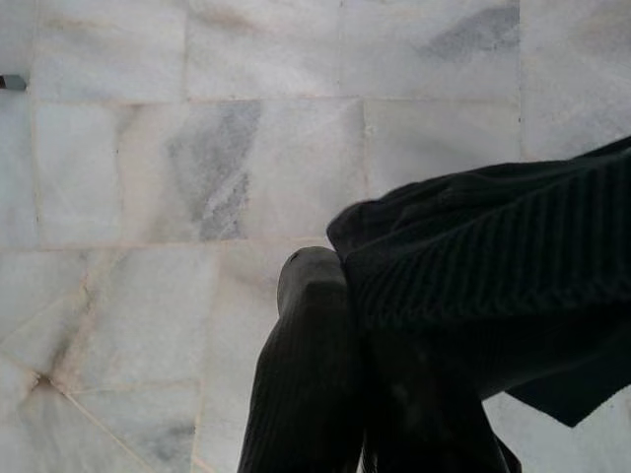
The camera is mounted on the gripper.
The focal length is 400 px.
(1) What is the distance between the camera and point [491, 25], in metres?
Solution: 0.710 m
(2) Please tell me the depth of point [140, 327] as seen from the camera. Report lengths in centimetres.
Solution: 66.5 cm
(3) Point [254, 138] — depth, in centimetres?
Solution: 67.9 cm
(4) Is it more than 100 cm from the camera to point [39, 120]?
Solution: nope
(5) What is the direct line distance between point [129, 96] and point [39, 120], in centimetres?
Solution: 15.6 cm
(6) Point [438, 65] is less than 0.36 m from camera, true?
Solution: nope
